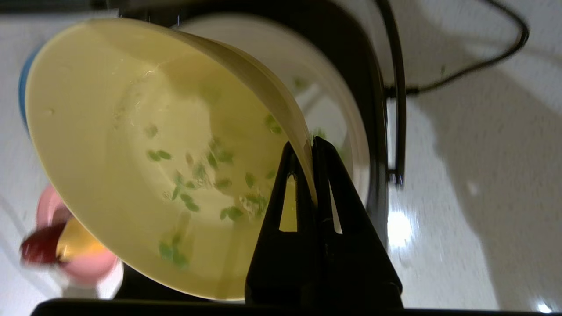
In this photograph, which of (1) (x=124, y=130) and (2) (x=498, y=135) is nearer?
(1) (x=124, y=130)

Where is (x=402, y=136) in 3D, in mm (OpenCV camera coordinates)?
(149, -28, 350)

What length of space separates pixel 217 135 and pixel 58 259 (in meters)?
0.477

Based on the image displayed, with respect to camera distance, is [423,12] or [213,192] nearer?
[213,192]

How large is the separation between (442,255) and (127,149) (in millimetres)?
373

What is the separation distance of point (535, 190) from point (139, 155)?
1.325 feet

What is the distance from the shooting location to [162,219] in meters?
0.179

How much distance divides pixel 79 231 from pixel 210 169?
403 millimetres

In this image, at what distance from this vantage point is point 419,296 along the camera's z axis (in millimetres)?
370

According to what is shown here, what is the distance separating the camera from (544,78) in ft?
0.995

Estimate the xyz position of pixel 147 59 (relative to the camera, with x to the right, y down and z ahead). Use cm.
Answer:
(-6.9, -5.1, 14.4)

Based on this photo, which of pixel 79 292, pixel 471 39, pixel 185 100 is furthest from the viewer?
pixel 79 292

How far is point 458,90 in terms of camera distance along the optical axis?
0.331 metres

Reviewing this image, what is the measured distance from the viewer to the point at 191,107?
0.538 feet

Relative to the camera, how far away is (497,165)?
0.326 meters

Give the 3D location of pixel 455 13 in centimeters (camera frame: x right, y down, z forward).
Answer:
(19.9, -16.7, 32.1)

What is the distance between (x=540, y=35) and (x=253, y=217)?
0.364 m

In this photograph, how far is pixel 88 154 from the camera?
16.0 centimetres

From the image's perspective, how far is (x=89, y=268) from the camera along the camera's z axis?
0.535 m

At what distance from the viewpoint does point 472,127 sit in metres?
0.331

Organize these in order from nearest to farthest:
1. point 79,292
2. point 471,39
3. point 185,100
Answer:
point 185,100 < point 471,39 < point 79,292

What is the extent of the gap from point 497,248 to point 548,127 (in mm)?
149

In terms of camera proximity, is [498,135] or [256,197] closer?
[256,197]
